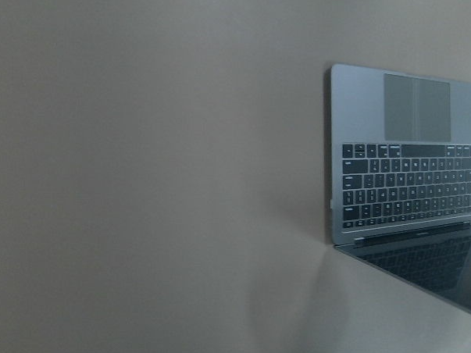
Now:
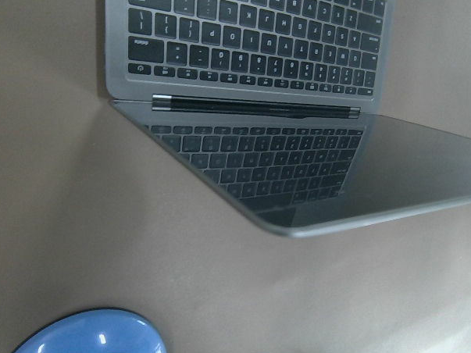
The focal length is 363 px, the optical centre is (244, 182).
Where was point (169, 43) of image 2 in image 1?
[362, 206]
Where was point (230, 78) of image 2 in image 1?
[393, 219]
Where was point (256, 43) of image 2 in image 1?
[406, 194]
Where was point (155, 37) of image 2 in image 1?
[355, 205]
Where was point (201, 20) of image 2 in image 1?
[376, 188]
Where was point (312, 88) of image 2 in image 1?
[439, 214]
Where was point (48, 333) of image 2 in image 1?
out of view
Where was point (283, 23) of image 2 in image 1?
[419, 178]
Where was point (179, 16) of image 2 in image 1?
[366, 189]
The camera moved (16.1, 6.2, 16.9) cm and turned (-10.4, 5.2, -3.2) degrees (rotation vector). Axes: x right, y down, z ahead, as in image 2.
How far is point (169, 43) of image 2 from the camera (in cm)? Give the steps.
In image 1: (362, 206)
Lens distortion: small
Corrected for the turn = (362, 206) rotated by (10.4, -5.2, 3.2) degrees = (327, 146)
Disparity in x = 327 - 169 = 158 px
Pixels from centre = 327 - 244 = 83 px
Depth = (focal length · move right - pixels from centre · move ahead) / disparity = (363 · 16.1 - 83 · 16.9) / 158 = (5844.3 - 1402.7) / 158 = 4441.6 / 158 = 28.1 cm
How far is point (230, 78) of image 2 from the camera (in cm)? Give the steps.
In image 1: (393, 219)
Lens distortion: small
Corrected for the turn = (393, 219) rotated by (10.4, -5.2, 3.2) degrees = (355, 160)
Disparity in x = 355 - 230 = 125 px
Pixels from centre = 355 - 244 = 111 px
Depth = (focal length · move right - pixels from centre · move ahead) / disparity = (363 · 16.1 - 111 · 16.9) / 125 = (5844.3 - 1875.9) / 125 = 3968.4 / 125 = 31.7 cm
